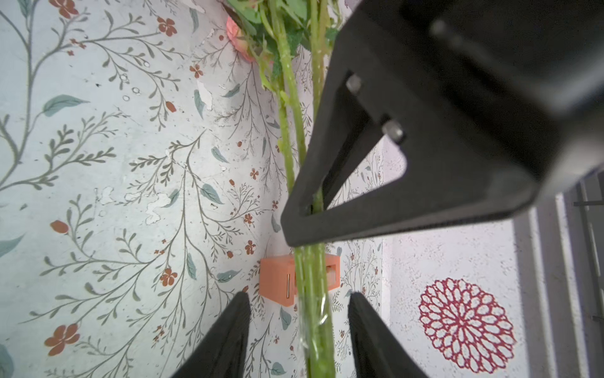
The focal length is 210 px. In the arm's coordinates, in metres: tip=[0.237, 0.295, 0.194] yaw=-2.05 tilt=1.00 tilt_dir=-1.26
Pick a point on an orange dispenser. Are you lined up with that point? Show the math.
Orange dispenser: at (277, 271)
Spot straight below the gripper: (301, 305)
Offset right in the picture ≈ 0.110 m (as if seen from straight overhead; perspective puts the point's pixel left of the landing spot)
Offset up in the picture ≈ -0.019 m (as if seen from straight overhead; perspective puts the point's pixel above the landing spot)
Picture right, in the arm's axes = (cos(yaw), sin(yaw)) = (cos(-2.05), sin(-2.05)) = (-0.461, -0.887)
Picture up, in the arm's axes = (-sin(yaw), cos(yaw)) = (0.887, -0.461)
Move = offset right × picture right + offset up × picture up = 0.110 × (-0.461, -0.887) + (-0.019) × (0.887, -0.461) = (-0.068, -0.089) m
Target = tip + move = (0.237, 0.295) + (-0.068, -0.089) = (0.169, 0.206) m
Length of the move = √((-0.068)² + (-0.089)²) = 0.112 m
Lined up (within 0.02 m)? 0.112 ≥ 0.02, so no
